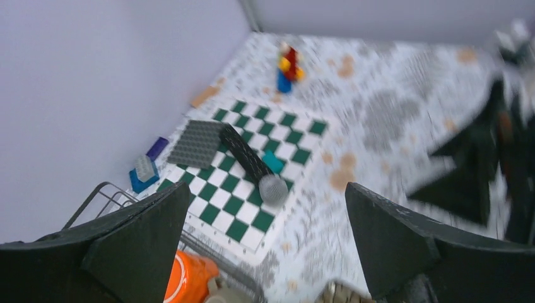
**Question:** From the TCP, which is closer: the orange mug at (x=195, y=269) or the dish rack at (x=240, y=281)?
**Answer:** the orange mug

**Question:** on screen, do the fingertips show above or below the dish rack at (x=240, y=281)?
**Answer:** above

